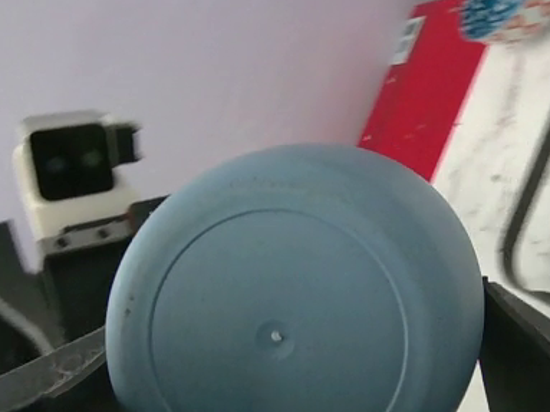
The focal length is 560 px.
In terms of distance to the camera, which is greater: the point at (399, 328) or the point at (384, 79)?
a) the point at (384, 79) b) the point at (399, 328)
a) the point at (384, 79)
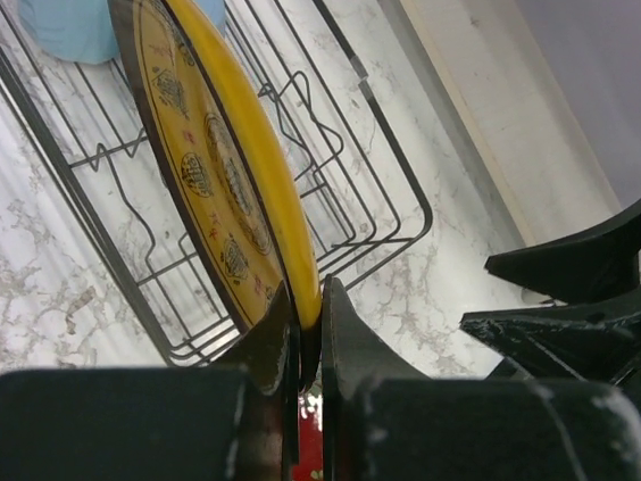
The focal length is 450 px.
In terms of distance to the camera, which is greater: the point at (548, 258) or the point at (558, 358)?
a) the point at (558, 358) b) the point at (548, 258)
b) the point at (548, 258)
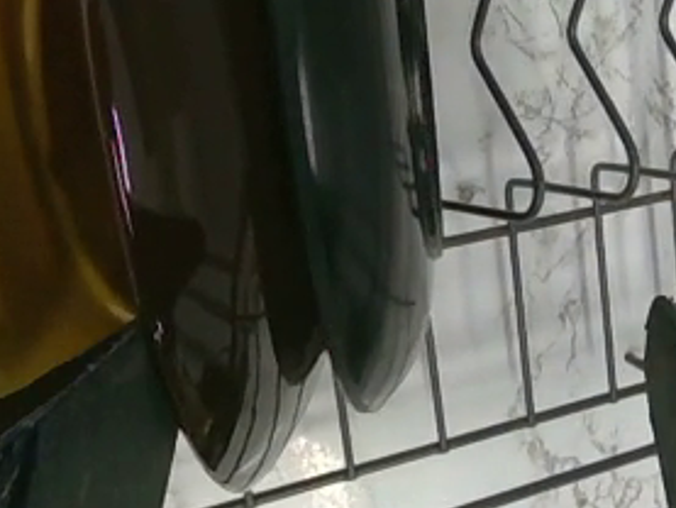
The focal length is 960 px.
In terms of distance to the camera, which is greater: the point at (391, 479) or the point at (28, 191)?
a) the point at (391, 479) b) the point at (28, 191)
a) the point at (391, 479)
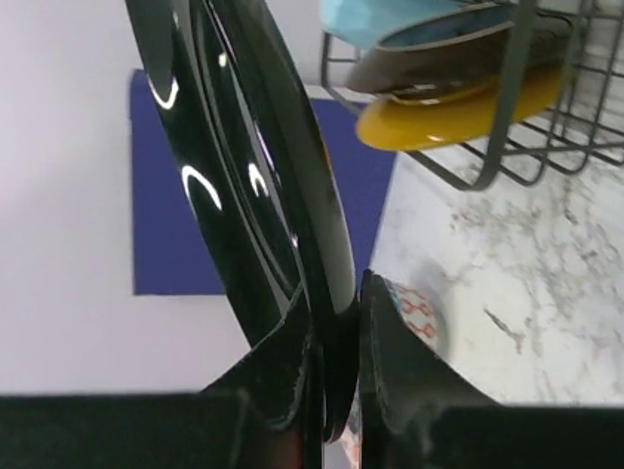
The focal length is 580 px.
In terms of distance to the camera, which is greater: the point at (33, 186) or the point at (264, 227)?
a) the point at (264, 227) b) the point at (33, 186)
b) the point at (33, 186)
